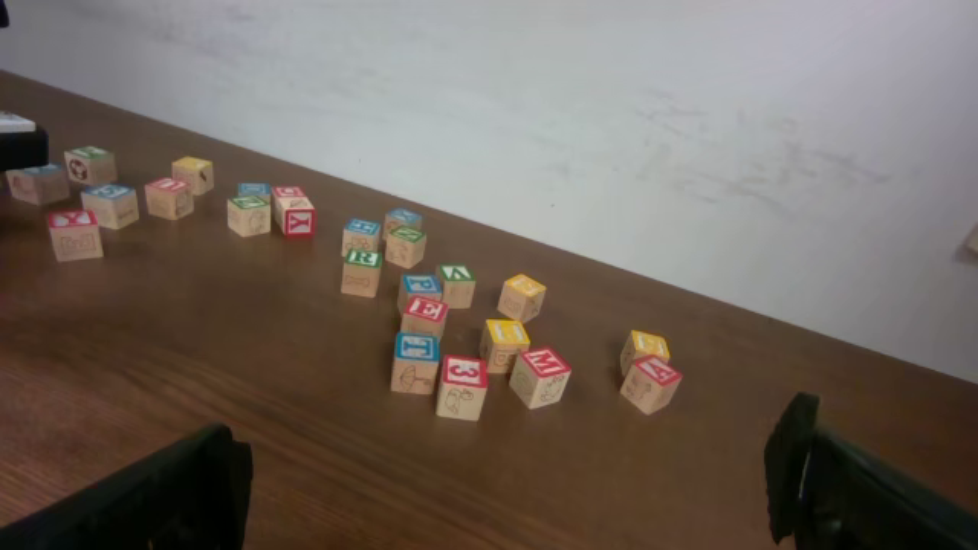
With respect to the camera, is the blue-faced cube seen at [361, 231] moved farther or closer when it's brought to the block seen at [463, 387]?
=> closer
Looking at the gripper camera image, is the block seen at [463, 387] wider than 2cm?
=> Yes
in the photo, does the blue-faced cube seen at [361, 231] have to go down or up to get to the block seen at [463, 387]?
=> down
